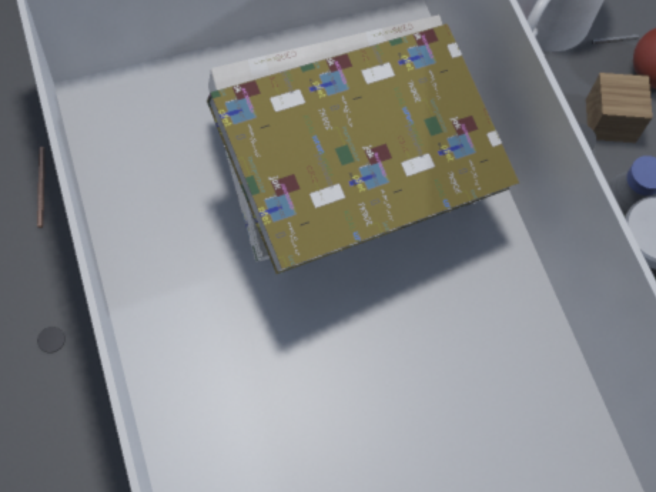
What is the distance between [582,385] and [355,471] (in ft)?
0.700

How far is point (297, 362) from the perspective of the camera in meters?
0.873

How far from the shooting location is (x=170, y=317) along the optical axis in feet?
2.897

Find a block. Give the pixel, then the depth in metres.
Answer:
(619, 107), 0.952 metres

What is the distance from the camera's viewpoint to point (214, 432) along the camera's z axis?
2.765 feet

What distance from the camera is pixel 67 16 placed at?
896 millimetres

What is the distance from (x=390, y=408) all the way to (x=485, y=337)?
0.358 ft

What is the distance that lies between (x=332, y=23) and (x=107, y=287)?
1.183ft

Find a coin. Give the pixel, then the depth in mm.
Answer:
(50, 340), 868 mm

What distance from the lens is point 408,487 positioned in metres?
0.835

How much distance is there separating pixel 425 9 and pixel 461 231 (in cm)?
25.7

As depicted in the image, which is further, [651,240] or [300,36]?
[300,36]

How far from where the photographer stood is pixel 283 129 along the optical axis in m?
0.809

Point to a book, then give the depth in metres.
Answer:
[360,144], 0.825 metres

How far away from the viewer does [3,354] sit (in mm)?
862

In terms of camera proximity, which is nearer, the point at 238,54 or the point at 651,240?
the point at 651,240

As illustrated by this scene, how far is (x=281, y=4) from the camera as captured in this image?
0.981 meters

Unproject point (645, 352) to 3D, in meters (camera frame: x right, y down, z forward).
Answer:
(0.243, 0.082, 0.777)

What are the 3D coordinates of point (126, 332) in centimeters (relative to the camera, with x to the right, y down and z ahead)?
(-17.7, 7.6, 87.4)

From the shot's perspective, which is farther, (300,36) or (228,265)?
(300,36)
